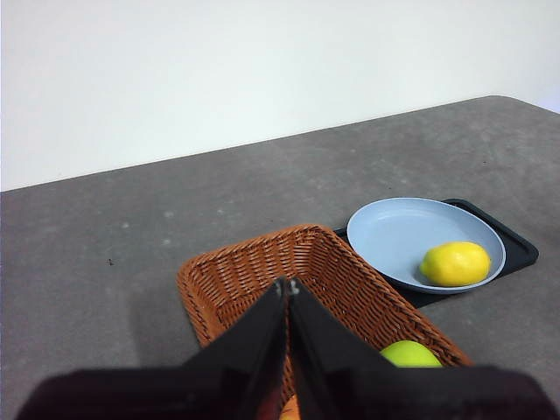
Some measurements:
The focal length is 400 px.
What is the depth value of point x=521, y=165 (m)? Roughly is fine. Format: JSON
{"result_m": 0.76}
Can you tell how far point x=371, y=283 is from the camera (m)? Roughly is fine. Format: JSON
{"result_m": 0.42}
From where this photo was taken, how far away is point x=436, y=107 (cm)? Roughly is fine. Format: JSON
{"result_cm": 103}
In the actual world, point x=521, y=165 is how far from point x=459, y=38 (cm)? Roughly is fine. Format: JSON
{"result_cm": 37}
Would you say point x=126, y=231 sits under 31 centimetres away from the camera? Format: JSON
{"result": false}
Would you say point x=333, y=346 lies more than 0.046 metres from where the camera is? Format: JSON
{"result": true}
